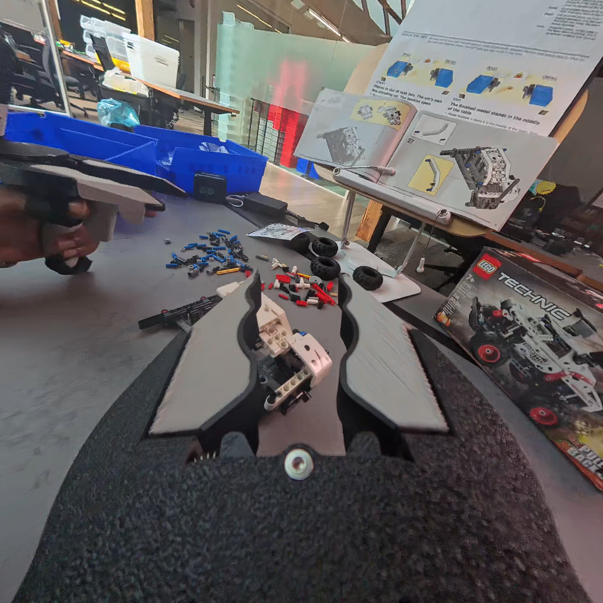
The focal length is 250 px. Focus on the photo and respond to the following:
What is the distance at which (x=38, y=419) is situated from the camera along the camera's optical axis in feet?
0.62

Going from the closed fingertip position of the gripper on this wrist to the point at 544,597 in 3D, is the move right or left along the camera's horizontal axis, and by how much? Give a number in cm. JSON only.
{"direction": "right", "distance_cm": 3.6}

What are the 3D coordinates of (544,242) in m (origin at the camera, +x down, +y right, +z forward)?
(-0.350, 1.450, 1.510)

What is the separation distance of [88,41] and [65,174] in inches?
239.99

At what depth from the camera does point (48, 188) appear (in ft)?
0.70

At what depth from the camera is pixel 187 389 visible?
0.234ft

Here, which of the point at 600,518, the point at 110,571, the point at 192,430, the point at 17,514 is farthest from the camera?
the point at 600,518

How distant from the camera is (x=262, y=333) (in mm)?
204

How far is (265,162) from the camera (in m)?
0.75

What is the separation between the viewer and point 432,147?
0.39m

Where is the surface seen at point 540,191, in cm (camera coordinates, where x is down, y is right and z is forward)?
(-84.5, 182.9, 193.8)

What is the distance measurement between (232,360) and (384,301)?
408 mm

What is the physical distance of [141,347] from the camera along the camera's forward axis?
10.20 inches

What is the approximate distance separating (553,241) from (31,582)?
188.8 cm

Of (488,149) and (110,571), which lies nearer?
(110,571)

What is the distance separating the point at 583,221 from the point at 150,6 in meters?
6.27

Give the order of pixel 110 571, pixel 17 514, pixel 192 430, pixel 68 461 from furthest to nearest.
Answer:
pixel 68 461 > pixel 17 514 > pixel 192 430 > pixel 110 571

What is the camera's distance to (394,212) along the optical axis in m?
1.69

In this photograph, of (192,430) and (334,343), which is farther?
(334,343)

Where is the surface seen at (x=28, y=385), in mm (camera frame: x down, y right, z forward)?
(69, -222, 206)

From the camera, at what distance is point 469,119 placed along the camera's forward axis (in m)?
0.37

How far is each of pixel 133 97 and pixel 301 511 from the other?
10.721 feet

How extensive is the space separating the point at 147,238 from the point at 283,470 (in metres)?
0.48

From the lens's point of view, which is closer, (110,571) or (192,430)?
(110,571)

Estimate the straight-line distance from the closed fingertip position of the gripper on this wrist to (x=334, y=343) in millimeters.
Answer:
200

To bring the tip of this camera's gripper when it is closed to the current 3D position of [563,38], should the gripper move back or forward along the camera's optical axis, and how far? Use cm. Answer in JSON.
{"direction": "forward", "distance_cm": 18.1}

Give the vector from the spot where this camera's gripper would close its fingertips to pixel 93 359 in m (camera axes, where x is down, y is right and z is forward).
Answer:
(0.069, -0.195, 0.084)
